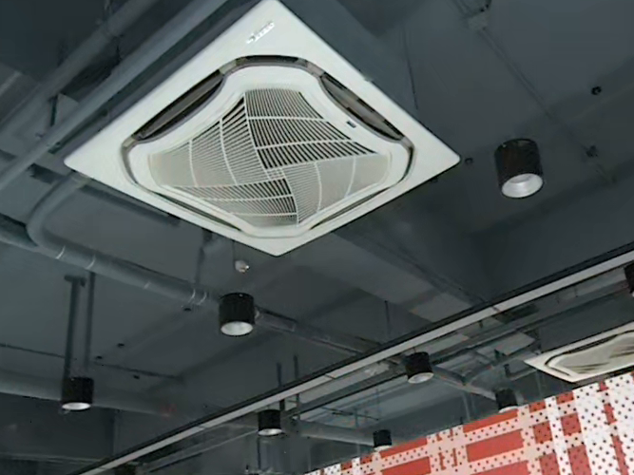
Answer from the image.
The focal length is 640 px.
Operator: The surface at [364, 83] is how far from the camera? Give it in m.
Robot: 1.868 metres
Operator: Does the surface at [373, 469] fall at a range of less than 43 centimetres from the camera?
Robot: nope
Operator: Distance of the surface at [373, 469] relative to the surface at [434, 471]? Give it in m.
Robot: 0.085 metres
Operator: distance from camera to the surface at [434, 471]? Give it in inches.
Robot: 26.8 inches
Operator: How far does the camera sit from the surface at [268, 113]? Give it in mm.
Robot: 1953 millimetres
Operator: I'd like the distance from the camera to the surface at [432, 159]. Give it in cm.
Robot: 218.7 centimetres
